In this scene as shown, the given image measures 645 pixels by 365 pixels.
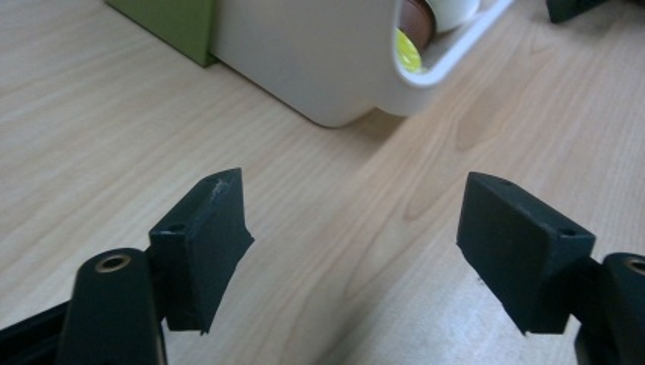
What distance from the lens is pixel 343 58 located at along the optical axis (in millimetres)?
145

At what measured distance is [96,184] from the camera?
16.1cm

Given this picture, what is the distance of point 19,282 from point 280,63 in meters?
0.15

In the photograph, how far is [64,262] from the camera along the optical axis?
0.14 metres

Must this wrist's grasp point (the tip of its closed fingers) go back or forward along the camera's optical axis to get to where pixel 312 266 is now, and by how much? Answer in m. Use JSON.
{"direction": "forward", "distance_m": 0.032}

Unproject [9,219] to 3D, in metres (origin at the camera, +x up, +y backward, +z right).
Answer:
(-0.017, -0.148, -0.141)

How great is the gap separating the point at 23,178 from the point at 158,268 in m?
0.14

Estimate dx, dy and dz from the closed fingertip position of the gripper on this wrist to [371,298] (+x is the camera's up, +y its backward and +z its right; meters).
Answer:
(-0.042, -0.026, 0.011)

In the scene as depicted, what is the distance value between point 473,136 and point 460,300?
100 millimetres

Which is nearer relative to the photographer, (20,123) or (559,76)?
(20,123)

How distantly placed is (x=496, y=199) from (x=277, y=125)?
13.3 centimetres

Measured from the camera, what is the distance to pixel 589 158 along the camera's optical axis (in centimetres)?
19.2

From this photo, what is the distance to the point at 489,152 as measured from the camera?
190mm

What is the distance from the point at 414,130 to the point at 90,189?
17.5 cm

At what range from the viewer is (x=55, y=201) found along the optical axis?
0.15 metres

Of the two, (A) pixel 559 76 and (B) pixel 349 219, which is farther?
(A) pixel 559 76

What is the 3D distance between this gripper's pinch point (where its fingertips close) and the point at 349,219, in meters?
0.05

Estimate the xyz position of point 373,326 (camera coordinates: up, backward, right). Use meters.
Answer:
(-0.058, -0.134, 0.021)

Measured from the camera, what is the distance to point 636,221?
17.0cm

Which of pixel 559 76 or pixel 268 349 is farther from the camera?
pixel 559 76

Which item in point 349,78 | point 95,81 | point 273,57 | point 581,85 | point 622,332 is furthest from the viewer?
point 581,85

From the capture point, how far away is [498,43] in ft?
0.83

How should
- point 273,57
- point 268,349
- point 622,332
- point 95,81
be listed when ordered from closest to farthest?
point 622,332 → point 268,349 → point 273,57 → point 95,81

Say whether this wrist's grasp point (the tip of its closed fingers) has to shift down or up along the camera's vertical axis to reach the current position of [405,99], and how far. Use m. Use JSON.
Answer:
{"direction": "up", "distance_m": 0.043}

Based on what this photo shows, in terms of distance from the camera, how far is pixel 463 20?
19.5 cm

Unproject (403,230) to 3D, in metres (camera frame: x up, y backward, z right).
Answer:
(-0.023, -0.158, 0.039)

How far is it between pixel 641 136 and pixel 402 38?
17.2 centimetres
